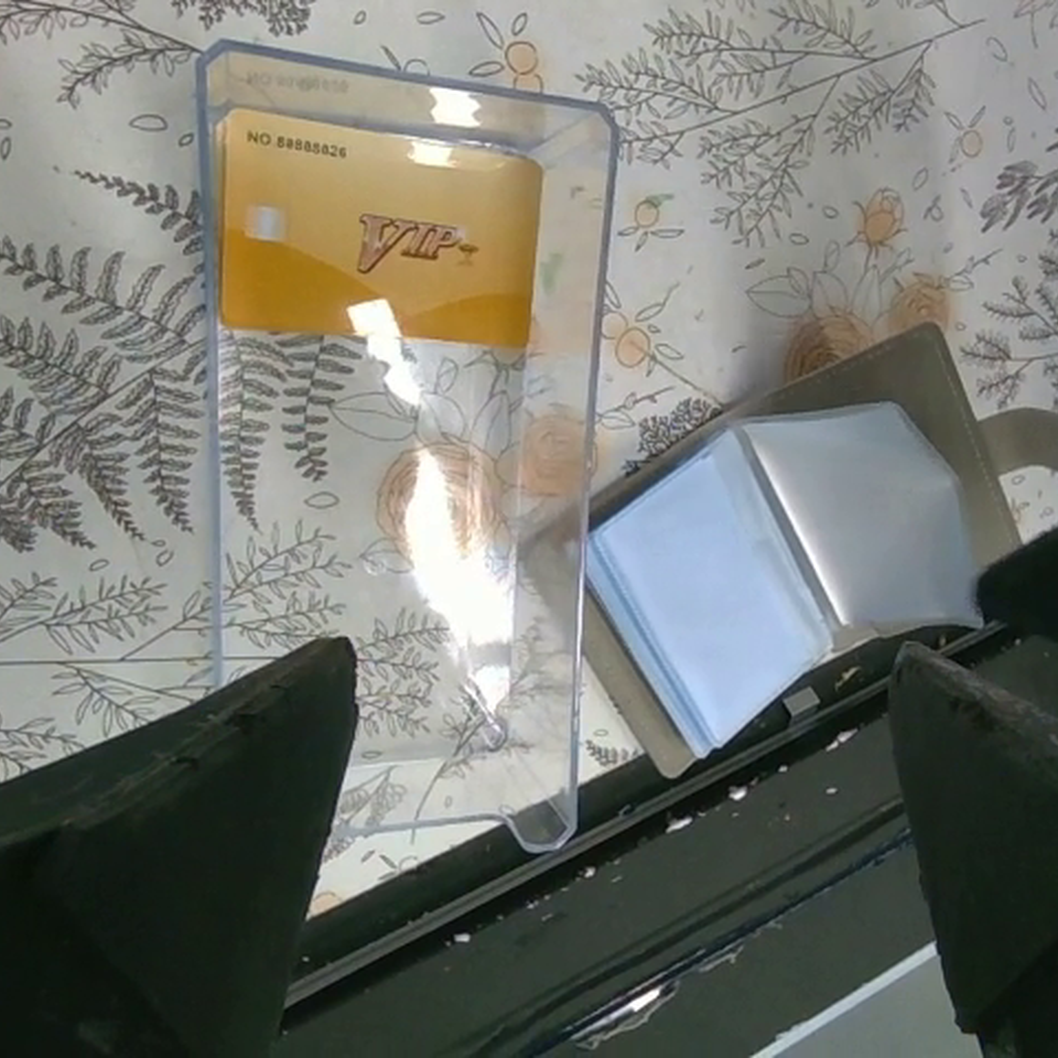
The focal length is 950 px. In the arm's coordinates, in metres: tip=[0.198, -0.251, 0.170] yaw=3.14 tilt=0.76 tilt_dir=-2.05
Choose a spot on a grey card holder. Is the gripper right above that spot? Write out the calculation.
Grey card holder: at (792, 552)
Going straight down, the gripper lands at: (412, 500)
Error right in the picture ~ 0.138 m
Error up in the picture ~ -0.029 m
Picture right, in the arm's axes = (cos(yaw), sin(yaw)) = (cos(3.14), sin(3.14)) = (-1.000, 0.002)
Picture up, in the arm's axes = (-sin(yaw), cos(yaw)) = (-0.002, -1.000)
Move = error right * picture right + error up * picture up = 0.138 * (-1.000, 0.002) + (-0.029) * (-0.002, -1.000) = (-0.138, 0.029) m
New position = tip + move = (0.198, -0.251) + (-0.138, 0.029) = (0.060, -0.222) m
Length of the move = sqrt((-0.138)**2 + 0.029**2) = 0.141 m
Lined up (within 0.02 m)? 0.141 >= 0.02, so no
